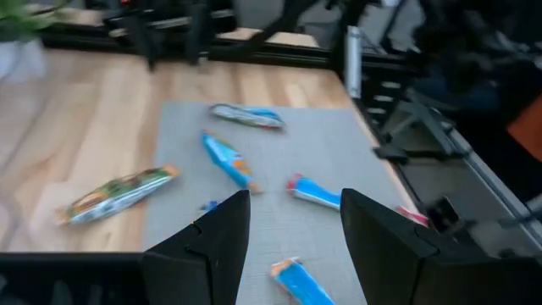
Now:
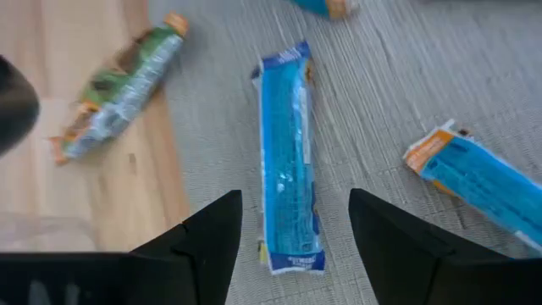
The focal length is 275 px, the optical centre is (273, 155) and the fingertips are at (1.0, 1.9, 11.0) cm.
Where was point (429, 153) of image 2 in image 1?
[281, 269]
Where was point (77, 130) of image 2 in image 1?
[85, 208]
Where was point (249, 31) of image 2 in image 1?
[208, 186]
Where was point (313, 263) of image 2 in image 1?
out of view
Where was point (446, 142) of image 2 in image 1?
[290, 265]
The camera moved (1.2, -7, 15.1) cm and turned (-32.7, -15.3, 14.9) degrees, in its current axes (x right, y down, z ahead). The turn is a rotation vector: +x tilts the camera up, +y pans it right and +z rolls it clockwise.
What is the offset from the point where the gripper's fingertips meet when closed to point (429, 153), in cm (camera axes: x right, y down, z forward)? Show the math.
Match in image 1: (281, 269)
Lens distortion: small
Without the rotation = (281, 269) rotated by (32.7, 15.3, -14.9) degrees = (364, 92)
Shift in x = 364 − 429 = -65 px
Pixels from centre = 364 − 273 = 91 px
Depth = (focal length × move right − pixels from centre × move ahead) / shift = (275 × 1.2 − 91 × 15.1) / (-65) = (330 − 1374.1) / (-65) = -1044.1 / (-65) = 16.1 cm
Right of the camera = (x − centre x) × depth / focal length = (429 − 273) × 16.1 / 275 = 9.1 cm
Down from the camera = (y − centre y) × depth / focal length = (153 − 155) × 16.1 / 275 = -0.1 cm
From the fingertips = (right, down, depth) − fingertips = (9.1, -0.1, 16.1) − (1.0, 1.9, 11.0) = (8.1, -2.0, 5.1) cm
Would the fingertips close on that exact spot? no
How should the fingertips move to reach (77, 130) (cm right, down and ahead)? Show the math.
Match in image 1: (85, 208)
Lens distortion: small
Without the rotation = (85, 208) rotated by (32.7, 15.3, -14.9) degrees = (174, 84)
Shift in x = 174 − 77 = 97 px
Pixels from centre = 174 − 273 = -99 px
Depth = (focal length × move right − pixels from centre × move ahead) / shift = (275 × 1.2 − (-99) × 15.1) / 97 = (330 − (-1494.9)) / 97 = 1824.9 / 97 = 18.8 cm
Right of the camera = (x − centre x) × depth / focal length = (77 − 273) × 18.8 / 275 = -13.4 cm
Down from the camera = (y − centre y) × depth / focal length = (130 − 155) × 18.8 / 275 = -1.7 cm
From the fingertips = (right, down, depth) − fingertips = (-13.4, -1.7, 18.8) − (1.0, 1.9, 11.0) = (-14.4, -3.6, 7.8) cm
Would the fingertips close on that exact spot? no
